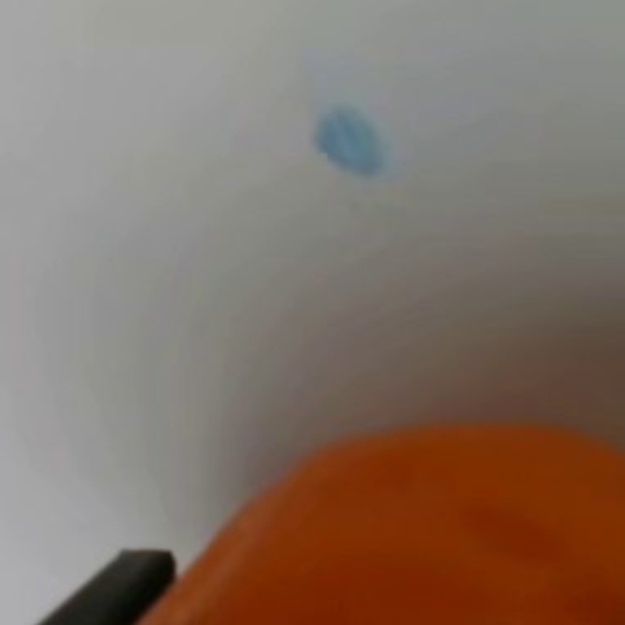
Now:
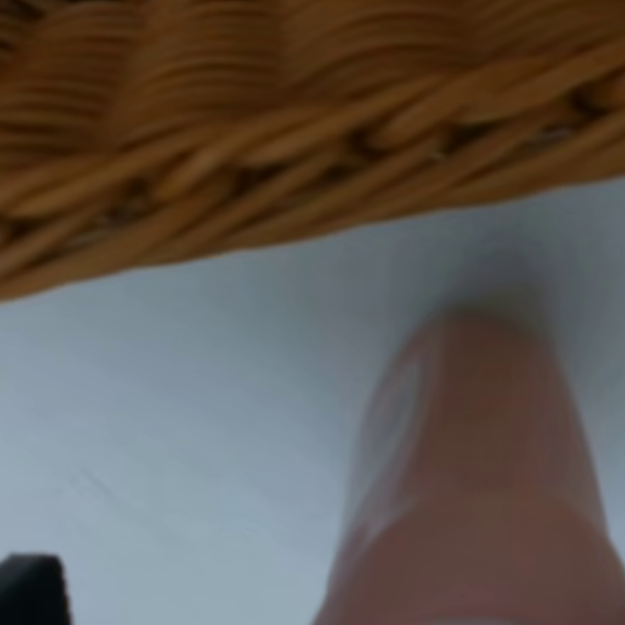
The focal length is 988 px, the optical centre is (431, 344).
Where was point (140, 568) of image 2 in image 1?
out of view
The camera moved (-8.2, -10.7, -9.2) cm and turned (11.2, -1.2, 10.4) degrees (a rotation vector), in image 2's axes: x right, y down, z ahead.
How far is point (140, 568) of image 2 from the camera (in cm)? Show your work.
Same point in image 1: out of view, so can't triangulate
Depth by eye: about 19.9 cm
